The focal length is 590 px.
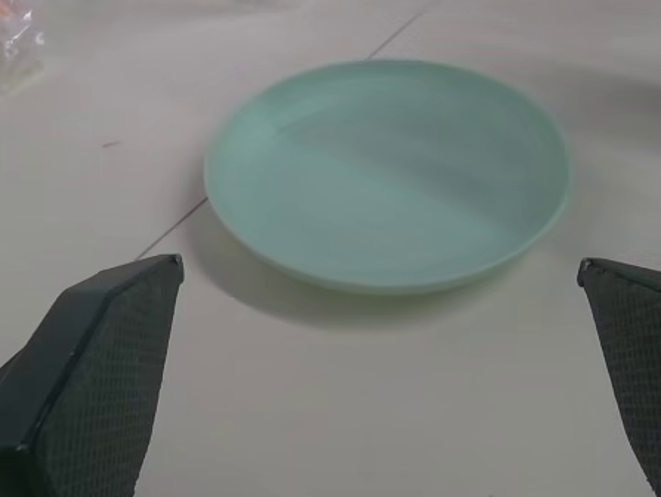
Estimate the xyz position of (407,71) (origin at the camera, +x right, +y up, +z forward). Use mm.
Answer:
(50, 116, 377)

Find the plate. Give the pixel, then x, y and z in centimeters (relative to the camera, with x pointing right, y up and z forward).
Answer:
(388, 172), at (3.2, 4.3, 32.6)

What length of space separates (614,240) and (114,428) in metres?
0.27

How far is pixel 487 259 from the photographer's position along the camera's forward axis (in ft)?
0.89

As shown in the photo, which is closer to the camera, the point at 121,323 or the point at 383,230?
the point at 121,323

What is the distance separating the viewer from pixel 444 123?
35.4 centimetres

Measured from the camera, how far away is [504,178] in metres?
0.32

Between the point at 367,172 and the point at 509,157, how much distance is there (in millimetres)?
80

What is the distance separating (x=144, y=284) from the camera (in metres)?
0.09

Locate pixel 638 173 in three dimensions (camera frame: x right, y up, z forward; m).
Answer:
(0.170, 0.041, 0.319)

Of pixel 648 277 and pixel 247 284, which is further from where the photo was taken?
pixel 247 284

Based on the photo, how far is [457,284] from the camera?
0.26m

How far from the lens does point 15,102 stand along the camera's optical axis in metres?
0.42

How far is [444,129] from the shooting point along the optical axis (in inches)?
13.77

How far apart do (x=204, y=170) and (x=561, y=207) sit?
17.7 cm

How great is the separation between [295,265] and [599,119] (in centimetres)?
22.5

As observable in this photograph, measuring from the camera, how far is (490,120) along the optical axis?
0.34m

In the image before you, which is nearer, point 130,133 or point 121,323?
point 121,323
